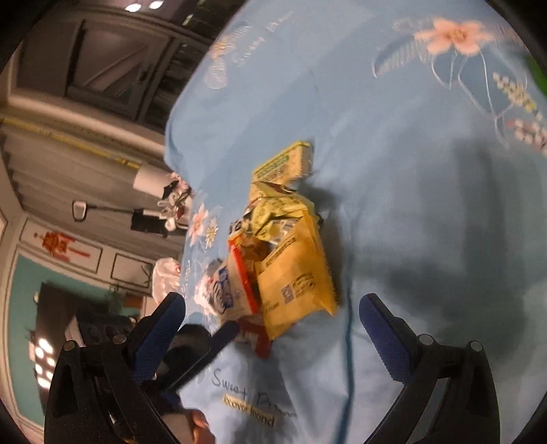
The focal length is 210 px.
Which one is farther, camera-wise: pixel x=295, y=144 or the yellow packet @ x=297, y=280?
Pixel x=295, y=144
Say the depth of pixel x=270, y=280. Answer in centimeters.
Around 16.8 centimeters
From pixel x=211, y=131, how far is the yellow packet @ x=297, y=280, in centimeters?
Around 46.6 centimeters
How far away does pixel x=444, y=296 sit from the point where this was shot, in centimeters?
Around 8.3 centimeters
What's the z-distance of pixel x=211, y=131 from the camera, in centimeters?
Around 46.7 centimeters
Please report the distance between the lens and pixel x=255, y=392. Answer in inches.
Around 6.8 inches
